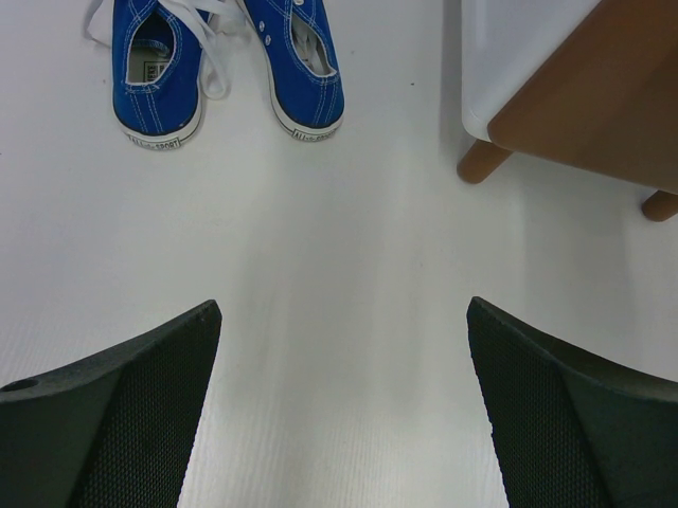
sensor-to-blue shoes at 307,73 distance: 33 cm
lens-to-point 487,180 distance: 43 cm
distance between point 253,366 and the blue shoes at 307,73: 23 cm
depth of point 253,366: 32 cm
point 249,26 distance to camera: 41 cm
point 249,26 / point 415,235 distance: 26 cm
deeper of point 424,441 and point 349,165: point 349,165
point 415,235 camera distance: 39 cm
